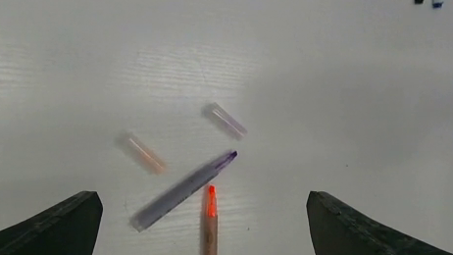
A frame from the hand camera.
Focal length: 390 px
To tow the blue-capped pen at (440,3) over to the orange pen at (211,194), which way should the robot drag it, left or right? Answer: left
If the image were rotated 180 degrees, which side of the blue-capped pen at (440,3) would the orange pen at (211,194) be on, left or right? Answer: right
